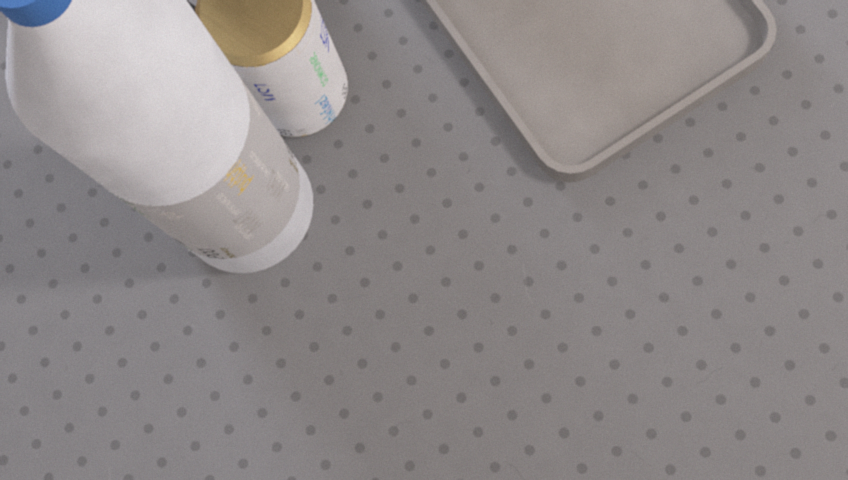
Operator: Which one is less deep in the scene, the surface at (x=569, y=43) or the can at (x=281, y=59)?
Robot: can at (x=281, y=59)
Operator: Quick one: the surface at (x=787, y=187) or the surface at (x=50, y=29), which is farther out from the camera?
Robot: surface at (x=787, y=187)
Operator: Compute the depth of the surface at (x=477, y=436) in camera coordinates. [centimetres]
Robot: 63.2
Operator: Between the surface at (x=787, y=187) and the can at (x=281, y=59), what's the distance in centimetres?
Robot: 31.5
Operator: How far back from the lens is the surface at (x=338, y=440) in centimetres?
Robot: 64.0
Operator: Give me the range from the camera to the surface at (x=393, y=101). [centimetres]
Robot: 69.0
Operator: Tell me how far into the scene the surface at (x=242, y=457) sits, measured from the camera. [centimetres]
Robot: 64.4
